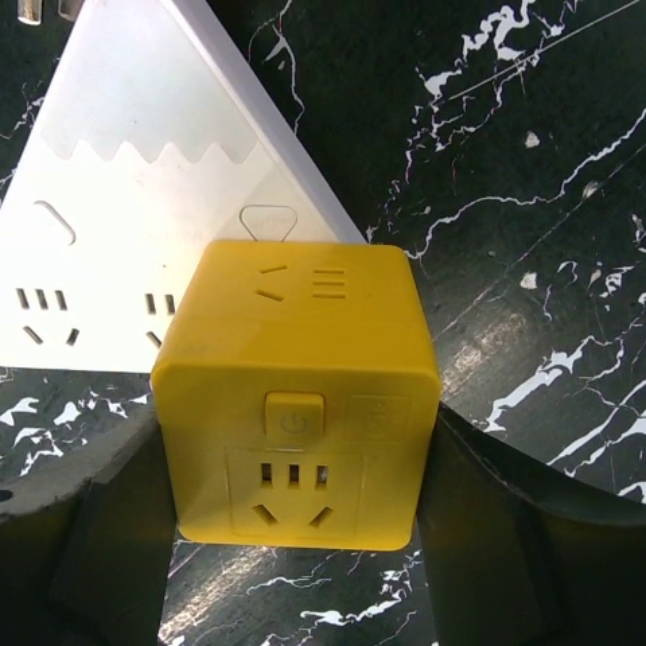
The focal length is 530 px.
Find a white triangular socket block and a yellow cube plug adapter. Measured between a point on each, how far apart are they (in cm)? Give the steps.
White triangular socket block: pixel (160, 154), depth: about 13.9 cm
Yellow cube plug adapter: pixel (295, 380), depth: about 10.5 cm
Difference across the image: about 6.7 cm
Depth difference = 13.9 - 10.5 = 3.4 cm
Straight-line distance = sqrt(difference across the image^2 + depth difference^2) = sqrt(6.7^2 + 3.4^2) = 7.5 cm
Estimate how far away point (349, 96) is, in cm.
17.0
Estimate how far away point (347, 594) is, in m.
0.256
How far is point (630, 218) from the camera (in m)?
0.179
